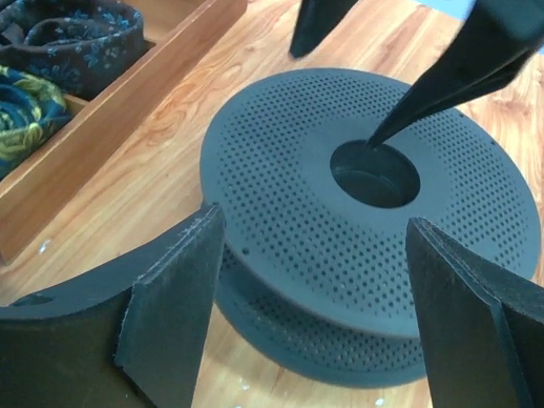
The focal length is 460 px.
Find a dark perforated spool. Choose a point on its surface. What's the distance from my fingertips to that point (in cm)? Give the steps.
Where the fingertips would meet: pixel (314, 222), depth ≈ 14.9 cm
Dark perforated spool: pixel (316, 286), depth ≈ 21.0 cm
Ahead = object depth − fingertip depth = 21.0 − 14.9 = 6.1 cm
Right of the fingertips ≈ 0.1 cm
Down from the fingertips ≈ 3.7 cm
Total distance = √(ahead² + right² + down²) = √(6.1² + 0.1² + 3.7²) = 7.1 cm
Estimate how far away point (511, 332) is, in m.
0.069
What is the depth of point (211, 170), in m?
0.239
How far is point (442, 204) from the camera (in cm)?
25.9
